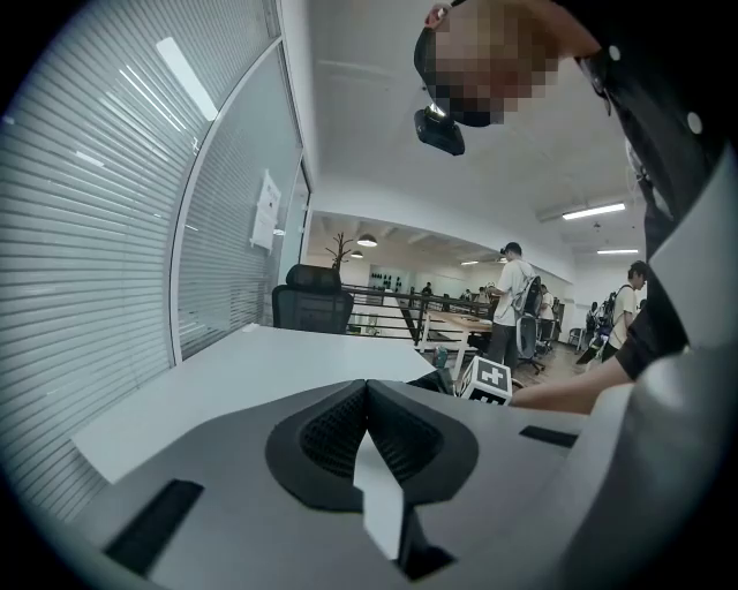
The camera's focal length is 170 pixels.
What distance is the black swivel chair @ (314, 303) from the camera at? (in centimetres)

approx. 100.7 centimetres

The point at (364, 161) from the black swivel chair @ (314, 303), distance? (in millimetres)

approx. 2550 millimetres

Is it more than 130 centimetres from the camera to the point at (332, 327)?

no

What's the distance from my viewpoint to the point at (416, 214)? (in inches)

approx. 100.7 inches

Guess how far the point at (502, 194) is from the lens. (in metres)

approx. 2.759 metres

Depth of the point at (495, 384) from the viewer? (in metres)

approx. 0.191 metres

